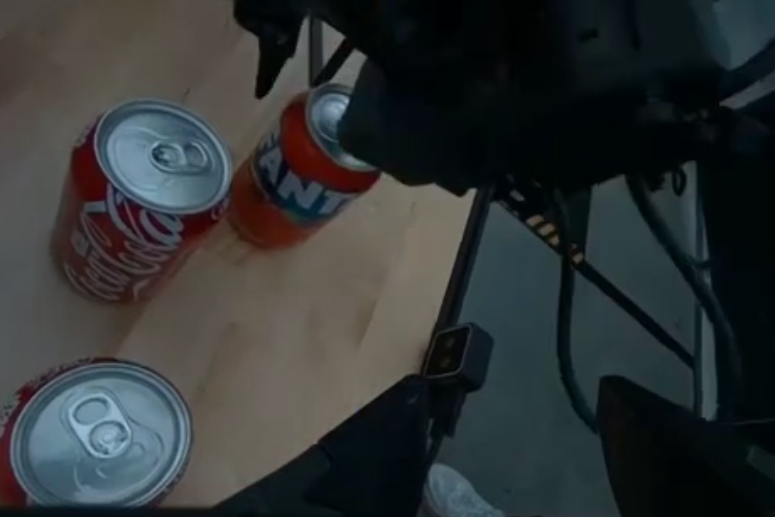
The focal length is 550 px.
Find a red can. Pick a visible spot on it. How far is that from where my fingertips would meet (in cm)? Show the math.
Where the fingertips would meet: at (516, 403), depth: about 11.0 cm
Red can: at (299, 178), depth: about 31.0 cm
Ahead = object depth - fingertip depth = 31.0 - 11.0 = 20.0 cm
Right of the fingertips: about -10.4 cm
Down from the fingertips: about -9.2 cm
Straight-line distance = sqrt(ahead^2 + right^2 + down^2) = sqrt(20.0^2 + (-10.4)^2 + (-9.2)^2) = 24.3 cm
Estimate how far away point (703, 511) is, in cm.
6.9
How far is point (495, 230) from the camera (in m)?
1.839
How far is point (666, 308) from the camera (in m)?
2.488
